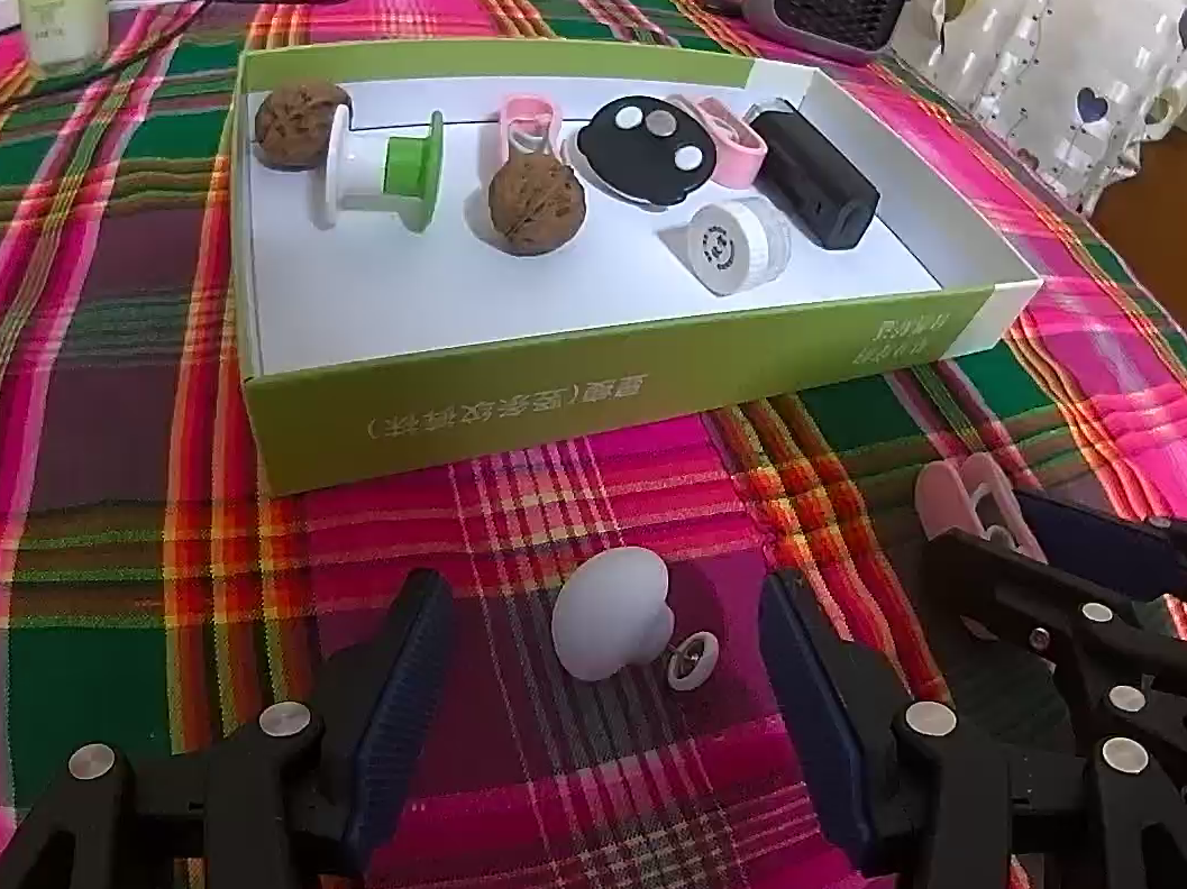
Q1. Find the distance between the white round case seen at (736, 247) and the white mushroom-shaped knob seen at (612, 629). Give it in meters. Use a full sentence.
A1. The vector from the white round case seen at (736, 247) to the white mushroom-shaped knob seen at (612, 629) has a length of 0.119 m.

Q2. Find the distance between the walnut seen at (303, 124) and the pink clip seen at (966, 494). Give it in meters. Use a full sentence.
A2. The vector from the walnut seen at (303, 124) to the pink clip seen at (966, 494) has a length of 0.215 m.

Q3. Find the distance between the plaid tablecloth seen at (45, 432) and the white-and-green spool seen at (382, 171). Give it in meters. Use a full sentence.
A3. The vector from the plaid tablecloth seen at (45, 432) to the white-and-green spool seen at (382, 171) has a length of 0.112 m.

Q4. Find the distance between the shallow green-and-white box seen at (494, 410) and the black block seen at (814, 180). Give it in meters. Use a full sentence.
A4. The vector from the shallow green-and-white box seen at (494, 410) to the black block seen at (814, 180) has a length of 0.158 m.

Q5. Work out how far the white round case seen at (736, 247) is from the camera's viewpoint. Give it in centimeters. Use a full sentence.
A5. From the viewpoint of this photo, the white round case seen at (736, 247) is 18.9 cm away.

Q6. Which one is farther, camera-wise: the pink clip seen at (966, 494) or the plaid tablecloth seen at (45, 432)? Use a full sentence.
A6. Of the pink clip seen at (966, 494) and the plaid tablecloth seen at (45, 432), the one farther from the camera is the pink clip.

